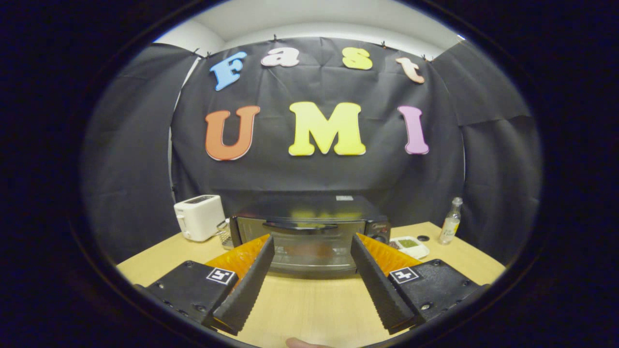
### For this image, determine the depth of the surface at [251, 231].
Roughly 30.2cm.

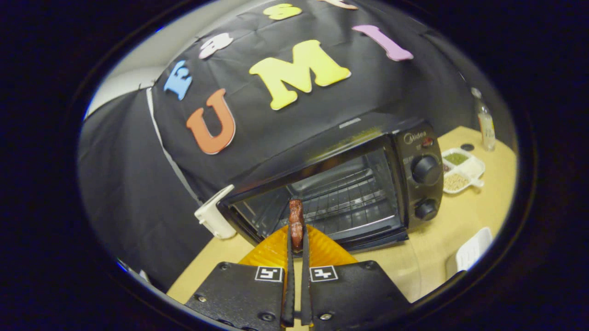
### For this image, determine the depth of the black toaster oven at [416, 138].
Roughly 11.8cm.

